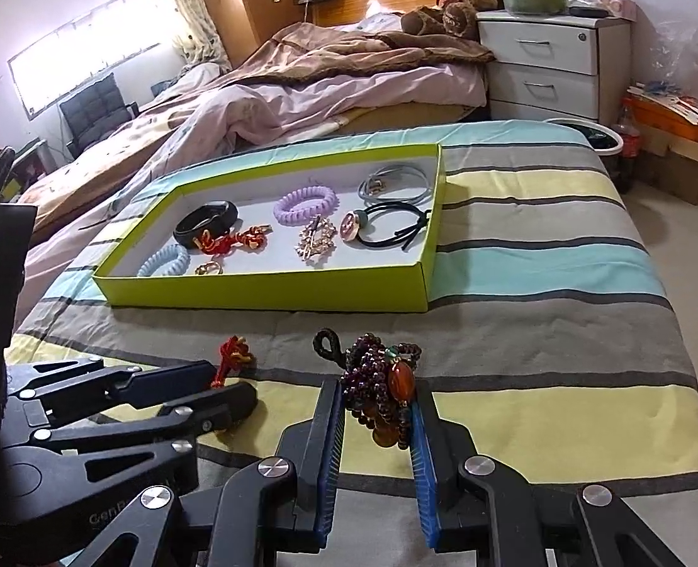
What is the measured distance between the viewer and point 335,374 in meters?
0.19

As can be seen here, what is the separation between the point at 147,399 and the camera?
6.76 inches

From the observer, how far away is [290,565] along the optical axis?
0.12 meters

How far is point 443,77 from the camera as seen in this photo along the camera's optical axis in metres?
0.97

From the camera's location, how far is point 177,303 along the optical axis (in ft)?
0.86

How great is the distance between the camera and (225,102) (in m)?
0.76

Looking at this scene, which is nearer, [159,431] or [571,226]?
[159,431]

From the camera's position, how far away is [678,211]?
0.90 meters

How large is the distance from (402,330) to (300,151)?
30.4 cm

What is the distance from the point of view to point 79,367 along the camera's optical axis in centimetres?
16.0

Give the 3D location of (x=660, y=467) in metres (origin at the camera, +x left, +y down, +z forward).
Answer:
(-0.124, 0.074, 0.104)

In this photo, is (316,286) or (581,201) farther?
(581,201)

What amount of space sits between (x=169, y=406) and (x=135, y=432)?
0.105 feet

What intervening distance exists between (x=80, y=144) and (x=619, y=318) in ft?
9.51

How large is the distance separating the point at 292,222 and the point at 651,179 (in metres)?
1.32

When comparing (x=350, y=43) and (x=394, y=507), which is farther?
(x=350, y=43)

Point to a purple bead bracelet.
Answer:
[384, 390]

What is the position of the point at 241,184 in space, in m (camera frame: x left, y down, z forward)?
(0.107, -0.098, 0.364)
